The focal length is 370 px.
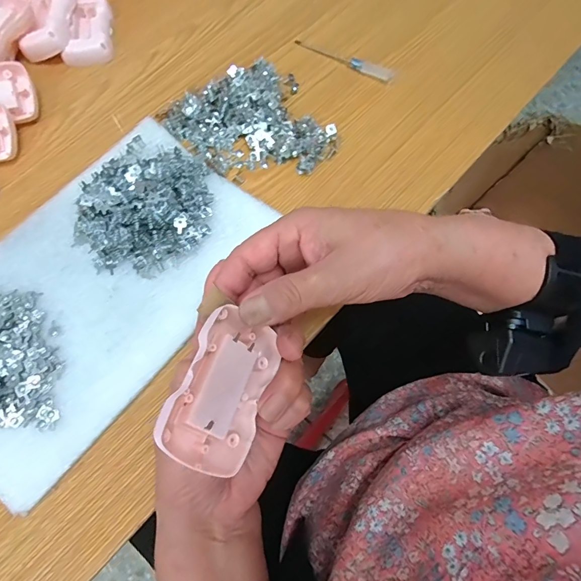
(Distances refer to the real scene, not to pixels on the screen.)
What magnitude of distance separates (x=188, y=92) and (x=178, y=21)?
0.389ft

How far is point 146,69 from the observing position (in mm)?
408

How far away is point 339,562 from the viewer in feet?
0.862

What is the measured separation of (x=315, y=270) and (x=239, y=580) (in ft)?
0.655

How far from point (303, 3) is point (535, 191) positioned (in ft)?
2.676

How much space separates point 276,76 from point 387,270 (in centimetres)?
30.0

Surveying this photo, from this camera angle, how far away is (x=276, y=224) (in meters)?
0.220

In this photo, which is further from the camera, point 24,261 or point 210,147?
point 210,147

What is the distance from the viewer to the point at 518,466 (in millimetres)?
231

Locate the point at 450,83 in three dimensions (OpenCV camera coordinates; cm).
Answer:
(17.1, -22.1, 39.5)

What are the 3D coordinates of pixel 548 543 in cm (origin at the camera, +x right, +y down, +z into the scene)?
(13.1, 12.9, 18.9)

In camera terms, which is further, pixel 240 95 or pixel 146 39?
pixel 146 39

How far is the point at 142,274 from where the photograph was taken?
12.71 inches

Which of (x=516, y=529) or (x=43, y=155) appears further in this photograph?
(x=43, y=155)

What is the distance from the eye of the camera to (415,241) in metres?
0.208

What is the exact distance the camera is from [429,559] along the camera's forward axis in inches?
8.90

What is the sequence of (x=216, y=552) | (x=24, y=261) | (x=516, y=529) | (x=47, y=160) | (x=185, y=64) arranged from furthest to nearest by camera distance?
(x=185, y=64) > (x=47, y=160) > (x=24, y=261) > (x=216, y=552) > (x=516, y=529)

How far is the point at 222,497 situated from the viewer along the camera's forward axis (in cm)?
22.5

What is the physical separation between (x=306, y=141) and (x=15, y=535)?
0.409 meters

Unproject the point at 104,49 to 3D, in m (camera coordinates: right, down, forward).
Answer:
(-0.200, -0.260, 0.399)

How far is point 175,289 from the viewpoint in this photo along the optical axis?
32.3 centimetres

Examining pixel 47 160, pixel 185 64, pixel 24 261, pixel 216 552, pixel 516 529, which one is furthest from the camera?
pixel 185 64

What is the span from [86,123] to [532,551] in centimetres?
50.0
